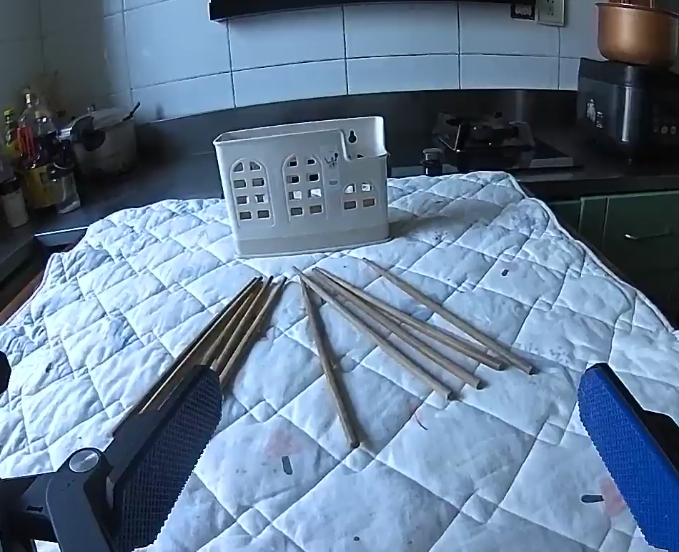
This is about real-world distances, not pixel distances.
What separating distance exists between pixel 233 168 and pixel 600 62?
0.90 m

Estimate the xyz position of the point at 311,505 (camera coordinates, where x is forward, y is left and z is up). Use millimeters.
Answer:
(232, 19, -133)

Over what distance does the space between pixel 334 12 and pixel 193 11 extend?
16.26 inches

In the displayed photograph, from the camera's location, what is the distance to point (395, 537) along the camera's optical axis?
0.21m

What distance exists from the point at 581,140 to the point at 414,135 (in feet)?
1.51

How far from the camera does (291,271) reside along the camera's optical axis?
0.49 m

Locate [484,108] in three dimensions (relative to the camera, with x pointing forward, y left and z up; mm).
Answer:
(1176, -418, 492)

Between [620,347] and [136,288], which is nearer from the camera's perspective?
[620,347]

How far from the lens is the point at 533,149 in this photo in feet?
3.08

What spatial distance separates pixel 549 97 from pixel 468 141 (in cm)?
46.4

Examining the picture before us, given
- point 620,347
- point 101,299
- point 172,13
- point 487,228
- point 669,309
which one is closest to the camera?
point 620,347

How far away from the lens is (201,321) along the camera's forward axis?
0.41 m

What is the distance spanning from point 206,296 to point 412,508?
0.31m

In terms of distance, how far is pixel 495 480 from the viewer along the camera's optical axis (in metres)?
0.23

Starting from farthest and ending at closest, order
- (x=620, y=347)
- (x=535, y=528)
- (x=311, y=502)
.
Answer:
(x=620, y=347)
(x=311, y=502)
(x=535, y=528)

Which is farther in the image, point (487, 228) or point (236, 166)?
point (487, 228)

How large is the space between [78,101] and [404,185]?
113.0 centimetres

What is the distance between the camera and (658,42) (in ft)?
2.29

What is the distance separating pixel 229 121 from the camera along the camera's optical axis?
3.911ft

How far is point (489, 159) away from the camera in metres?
0.90

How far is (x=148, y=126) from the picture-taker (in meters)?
1.18

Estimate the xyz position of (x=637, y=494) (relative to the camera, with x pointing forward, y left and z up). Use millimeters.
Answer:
(67, -58, -47)

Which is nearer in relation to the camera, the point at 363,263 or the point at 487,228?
the point at 363,263
